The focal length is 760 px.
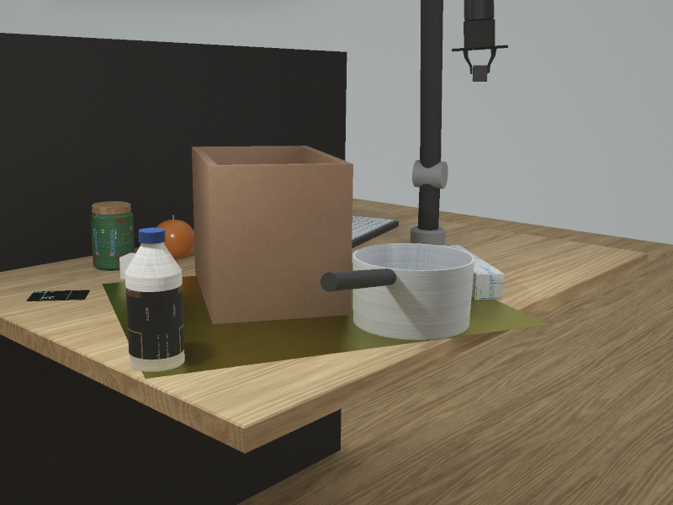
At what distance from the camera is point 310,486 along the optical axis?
80.51 inches

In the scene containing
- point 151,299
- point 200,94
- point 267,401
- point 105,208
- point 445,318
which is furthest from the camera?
point 200,94

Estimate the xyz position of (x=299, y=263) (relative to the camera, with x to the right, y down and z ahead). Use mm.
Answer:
(-53, 15, 1075)

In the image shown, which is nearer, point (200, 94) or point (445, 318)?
point (445, 318)

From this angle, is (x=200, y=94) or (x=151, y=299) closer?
(x=151, y=299)

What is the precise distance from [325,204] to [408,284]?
0.171 meters

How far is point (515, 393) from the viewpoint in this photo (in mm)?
2678

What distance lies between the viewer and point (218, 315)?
106.1 cm

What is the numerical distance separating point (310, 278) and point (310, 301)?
0.114ft

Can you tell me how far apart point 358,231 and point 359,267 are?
605 mm

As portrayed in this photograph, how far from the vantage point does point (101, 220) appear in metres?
1.321

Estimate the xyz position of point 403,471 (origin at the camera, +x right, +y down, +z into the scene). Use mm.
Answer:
(187, 613, 2131)

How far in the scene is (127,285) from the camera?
87.7 cm

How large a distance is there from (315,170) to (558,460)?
1514 mm

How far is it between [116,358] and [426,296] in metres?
0.398

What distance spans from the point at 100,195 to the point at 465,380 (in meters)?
1.681

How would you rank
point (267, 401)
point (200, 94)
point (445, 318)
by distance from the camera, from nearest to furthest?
point (267, 401) < point (445, 318) < point (200, 94)

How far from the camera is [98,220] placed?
1.322 m

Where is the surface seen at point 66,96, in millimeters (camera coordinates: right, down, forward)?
(-508, -294, 1435)

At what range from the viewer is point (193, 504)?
1.843 metres

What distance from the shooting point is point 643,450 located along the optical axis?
7.456 feet

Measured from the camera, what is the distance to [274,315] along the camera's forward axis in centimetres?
108.2

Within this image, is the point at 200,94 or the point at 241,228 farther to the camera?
the point at 200,94
